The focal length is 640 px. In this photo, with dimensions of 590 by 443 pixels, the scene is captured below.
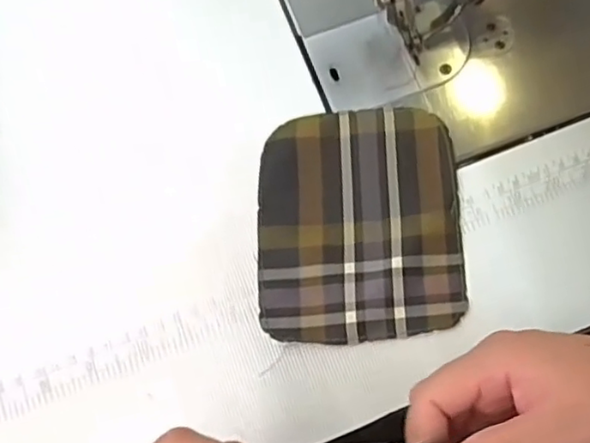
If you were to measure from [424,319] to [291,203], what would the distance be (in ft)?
0.346

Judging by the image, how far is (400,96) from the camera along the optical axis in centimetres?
39.7

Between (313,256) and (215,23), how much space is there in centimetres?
24.3

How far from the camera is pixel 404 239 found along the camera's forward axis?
36.3 centimetres

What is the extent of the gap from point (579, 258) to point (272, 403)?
19.3 centimetres

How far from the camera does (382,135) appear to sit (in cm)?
39.0

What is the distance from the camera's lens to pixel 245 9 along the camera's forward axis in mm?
532

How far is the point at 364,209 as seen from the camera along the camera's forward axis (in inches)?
14.86

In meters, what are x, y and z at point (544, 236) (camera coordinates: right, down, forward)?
(0.148, 0.009, 0.352)

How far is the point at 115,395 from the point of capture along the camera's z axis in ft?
1.220

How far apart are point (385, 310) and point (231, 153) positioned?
0.697ft

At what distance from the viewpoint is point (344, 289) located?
1.184 feet

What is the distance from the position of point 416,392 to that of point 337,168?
0.541 feet

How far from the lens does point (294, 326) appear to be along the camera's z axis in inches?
14.24

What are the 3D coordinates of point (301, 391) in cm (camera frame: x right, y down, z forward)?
(0.6, 9.3, 34.7)

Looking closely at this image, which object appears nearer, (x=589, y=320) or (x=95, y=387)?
(x=589, y=320)

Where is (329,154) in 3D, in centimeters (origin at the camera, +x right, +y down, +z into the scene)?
(2.5, -3.9, 39.4)

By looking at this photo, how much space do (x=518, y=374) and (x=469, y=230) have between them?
0.416 ft

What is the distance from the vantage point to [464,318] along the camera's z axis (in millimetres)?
342

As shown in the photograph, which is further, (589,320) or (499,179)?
(499,179)
